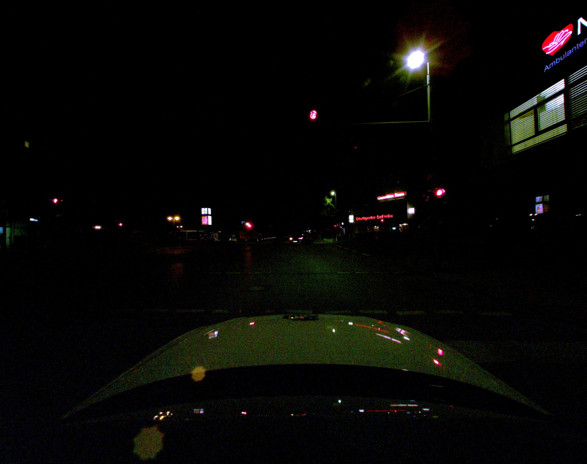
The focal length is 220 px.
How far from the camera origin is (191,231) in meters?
51.0

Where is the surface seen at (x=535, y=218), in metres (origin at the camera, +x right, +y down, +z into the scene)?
(14.55, -0.72, 13.42)

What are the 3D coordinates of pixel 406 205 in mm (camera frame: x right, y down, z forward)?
(16372, -3780, 33097)

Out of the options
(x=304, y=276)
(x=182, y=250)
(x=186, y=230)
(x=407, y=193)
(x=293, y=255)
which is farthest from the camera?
(x=186, y=230)

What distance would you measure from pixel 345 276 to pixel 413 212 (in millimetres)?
29341

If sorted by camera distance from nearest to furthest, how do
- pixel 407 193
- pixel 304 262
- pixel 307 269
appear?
pixel 307 269, pixel 304 262, pixel 407 193

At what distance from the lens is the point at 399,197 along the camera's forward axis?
3397 centimetres

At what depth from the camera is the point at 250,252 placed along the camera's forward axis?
1845 cm

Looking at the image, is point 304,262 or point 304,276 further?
point 304,262

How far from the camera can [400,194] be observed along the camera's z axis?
33.4m

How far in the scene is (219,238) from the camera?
53.4 meters

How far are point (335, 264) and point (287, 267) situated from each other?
2416 mm

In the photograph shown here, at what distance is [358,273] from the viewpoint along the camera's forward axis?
8174mm

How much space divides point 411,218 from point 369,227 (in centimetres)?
963

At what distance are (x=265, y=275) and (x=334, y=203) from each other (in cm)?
3431

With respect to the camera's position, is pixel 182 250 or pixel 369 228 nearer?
pixel 182 250

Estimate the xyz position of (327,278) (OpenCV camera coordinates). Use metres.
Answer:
(0.99, 1.55, 7.20)

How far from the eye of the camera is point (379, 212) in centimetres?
3659

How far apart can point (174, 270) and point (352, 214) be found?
3849cm

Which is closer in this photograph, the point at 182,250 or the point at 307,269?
the point at 307,269

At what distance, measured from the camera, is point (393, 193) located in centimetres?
3458

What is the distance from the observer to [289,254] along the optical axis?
15.5 metres

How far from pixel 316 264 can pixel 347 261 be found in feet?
6.21
